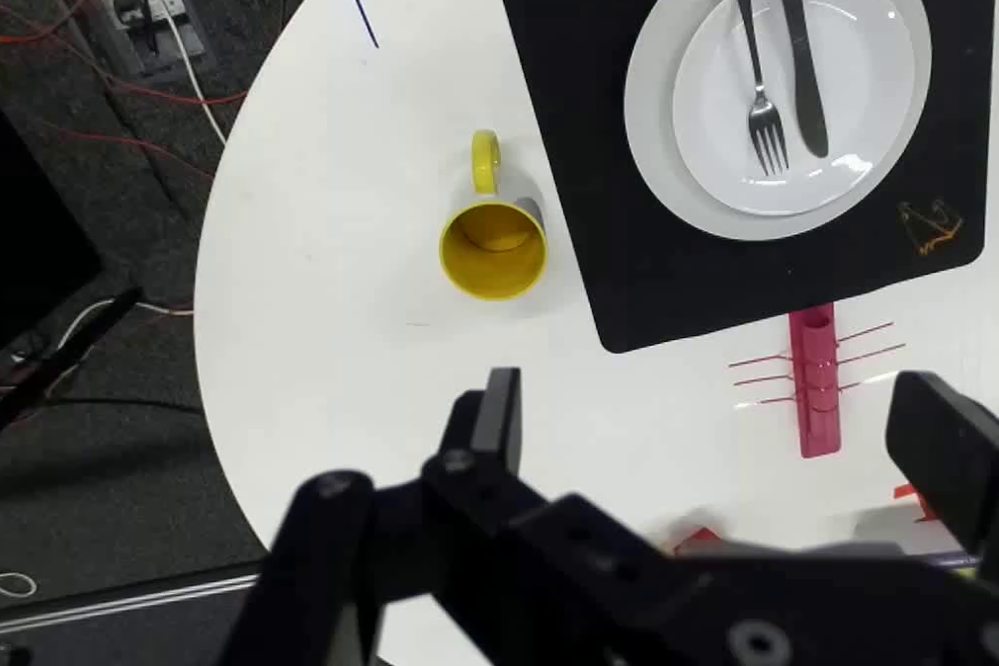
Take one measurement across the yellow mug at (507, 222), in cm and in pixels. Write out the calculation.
Physical size ≈ 7.3 cm
Edge pixels: (460, 207), (545, 234)
Size in pixels = √((545 − 460)² + (234 − 207)²) = 89 px
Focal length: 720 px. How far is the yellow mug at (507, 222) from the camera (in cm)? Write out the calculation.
Depth = focal length × physical size ÷ size in pixels = 720 × 7.3 ÷ 89 = 59.1 cm
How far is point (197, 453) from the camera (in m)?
1.786
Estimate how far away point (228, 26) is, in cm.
132.7
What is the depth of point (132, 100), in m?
1.380
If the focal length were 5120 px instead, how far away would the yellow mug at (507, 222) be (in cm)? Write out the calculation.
Depth = focal length × physical size ÷ size in pixels = 5120 × 7.3 ÷ 89 = 420.0 cm
